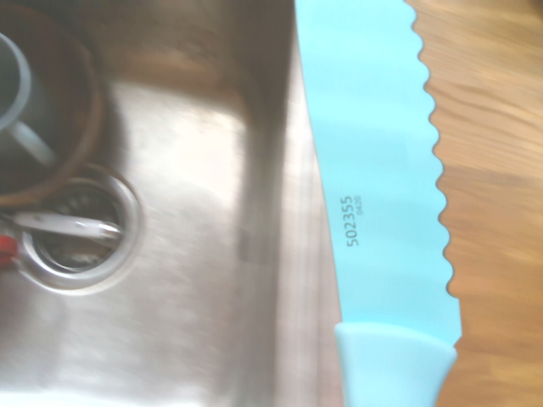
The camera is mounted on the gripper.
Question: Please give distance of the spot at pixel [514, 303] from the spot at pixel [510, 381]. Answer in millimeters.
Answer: A string stretched from the spot at pixel [514, 303] to the spot at pixel [510, 381] would measure 38 millimeters.

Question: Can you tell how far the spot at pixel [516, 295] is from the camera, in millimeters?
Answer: The camera sees the spot at pixel [516, 295] at a depth of 262 millimeters.

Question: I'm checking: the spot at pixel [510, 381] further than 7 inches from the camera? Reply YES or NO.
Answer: YES

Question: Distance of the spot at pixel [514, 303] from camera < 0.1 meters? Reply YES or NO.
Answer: NO

